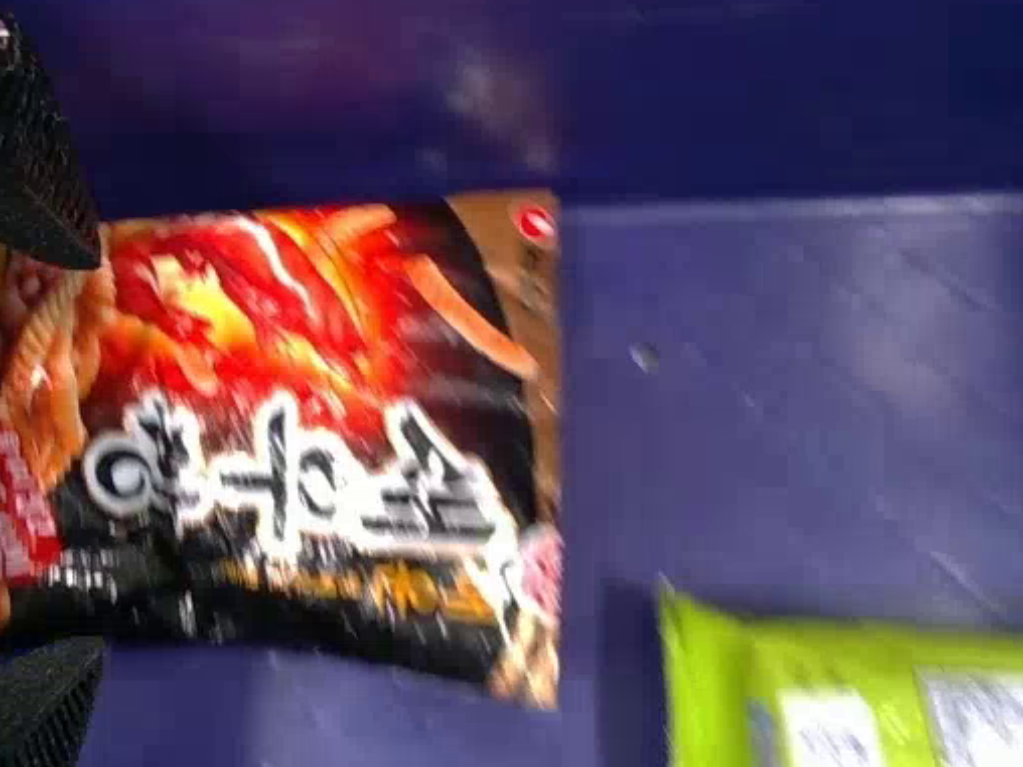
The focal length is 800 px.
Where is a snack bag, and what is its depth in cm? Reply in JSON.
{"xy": [268, 429], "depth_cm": 24.2}
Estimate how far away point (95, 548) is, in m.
0.24
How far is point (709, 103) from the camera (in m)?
0.23
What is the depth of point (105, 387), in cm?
24.4
